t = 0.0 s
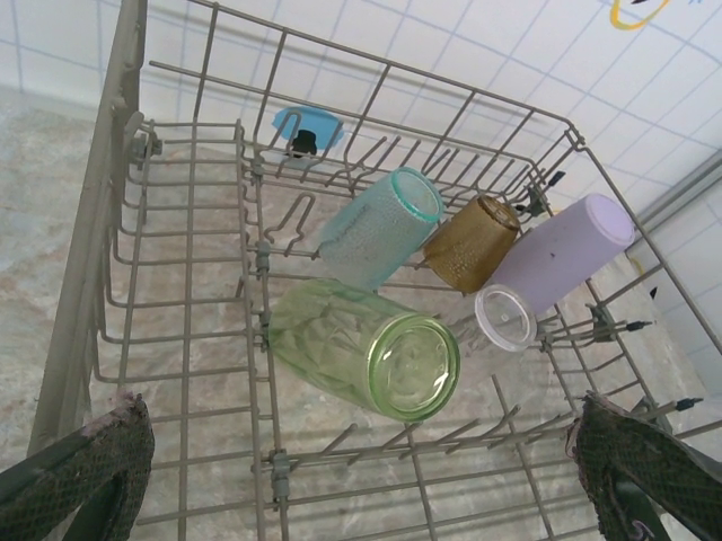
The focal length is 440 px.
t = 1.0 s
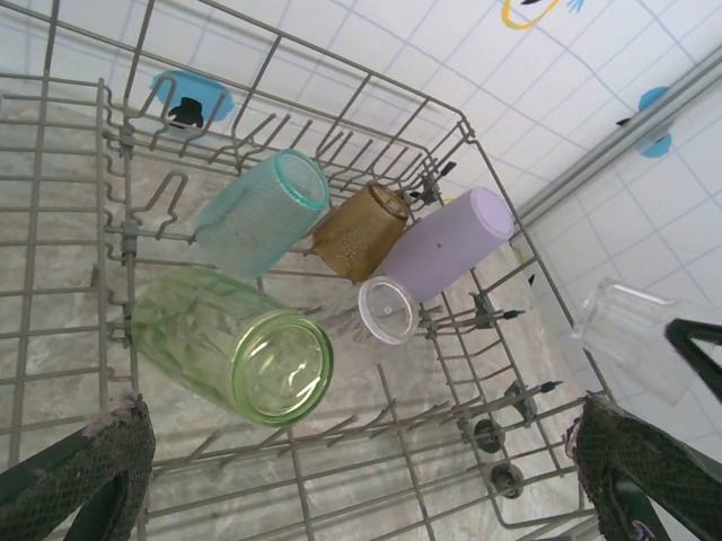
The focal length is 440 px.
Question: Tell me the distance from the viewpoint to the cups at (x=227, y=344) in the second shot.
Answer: about 22.5 cm

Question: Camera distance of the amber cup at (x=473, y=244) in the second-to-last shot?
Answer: about 41.8 cm

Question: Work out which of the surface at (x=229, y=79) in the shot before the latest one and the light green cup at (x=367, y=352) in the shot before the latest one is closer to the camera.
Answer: the light green cup at (x=367, y=352) in the shot before the latest one

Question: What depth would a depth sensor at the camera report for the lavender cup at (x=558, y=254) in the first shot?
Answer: about 43.0 cm

